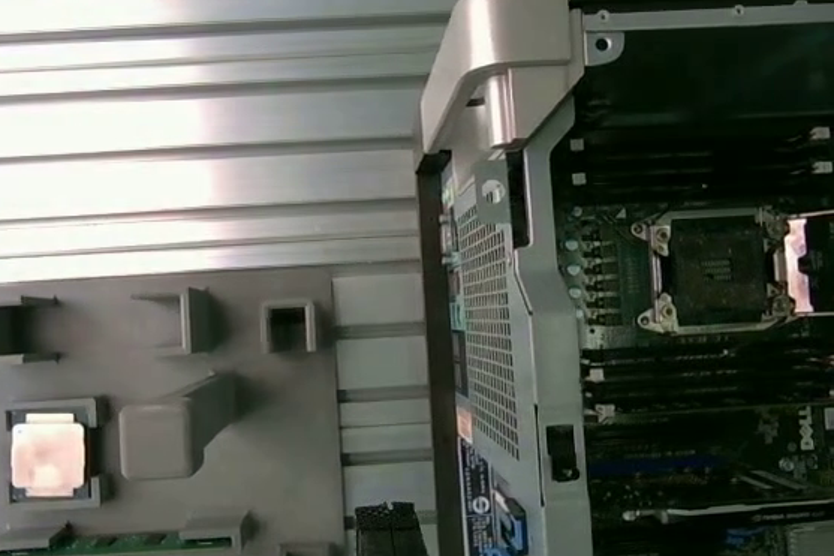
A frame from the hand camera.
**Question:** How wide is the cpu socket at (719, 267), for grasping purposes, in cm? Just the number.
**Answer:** 8

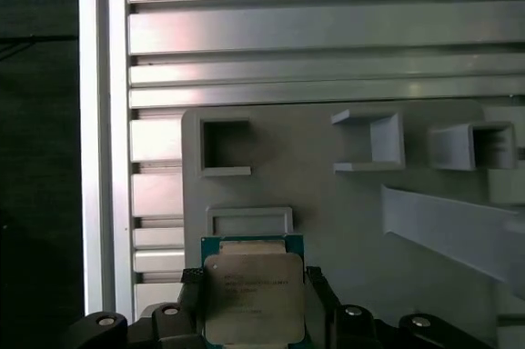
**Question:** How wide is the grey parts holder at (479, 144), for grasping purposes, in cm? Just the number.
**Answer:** 3

